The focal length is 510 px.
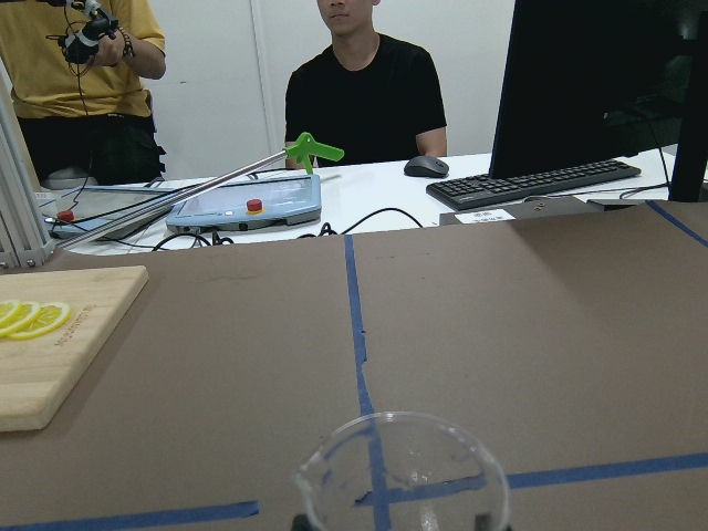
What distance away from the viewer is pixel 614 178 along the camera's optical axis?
108.6 cm

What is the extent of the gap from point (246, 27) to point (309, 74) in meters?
0.98

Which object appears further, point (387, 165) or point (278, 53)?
point (278, 53)

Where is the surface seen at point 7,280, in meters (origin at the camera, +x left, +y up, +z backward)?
(0.386, -0.019, -0.565)

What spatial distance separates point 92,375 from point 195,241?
519 mm

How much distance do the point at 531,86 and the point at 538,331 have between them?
357 mm

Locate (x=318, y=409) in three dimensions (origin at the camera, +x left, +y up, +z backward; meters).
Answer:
(0.028, -0.108, -0.379)

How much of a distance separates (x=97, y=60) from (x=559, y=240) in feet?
4.24

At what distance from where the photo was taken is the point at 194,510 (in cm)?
30.7

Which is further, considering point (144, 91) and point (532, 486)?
point (144, 91)

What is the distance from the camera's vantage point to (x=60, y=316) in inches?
18.96

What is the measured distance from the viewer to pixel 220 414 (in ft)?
1.25

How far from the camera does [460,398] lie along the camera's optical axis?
0.38m

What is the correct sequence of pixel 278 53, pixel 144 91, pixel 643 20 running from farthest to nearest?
1. pixel 278 53
2. pixel 144 91
3. pixel 643 20

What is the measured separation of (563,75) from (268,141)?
2.00m

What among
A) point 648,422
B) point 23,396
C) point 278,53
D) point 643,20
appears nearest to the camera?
point 648,422

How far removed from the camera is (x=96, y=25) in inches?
45.18

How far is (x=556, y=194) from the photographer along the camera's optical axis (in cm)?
103.9

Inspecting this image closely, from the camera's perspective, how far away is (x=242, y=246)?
0.65 meters

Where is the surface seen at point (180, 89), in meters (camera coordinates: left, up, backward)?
(0.807, 0.809, -2.367)

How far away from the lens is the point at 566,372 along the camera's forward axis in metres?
0.40

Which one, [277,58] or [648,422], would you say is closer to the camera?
[648,422]

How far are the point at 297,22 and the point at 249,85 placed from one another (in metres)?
0.35
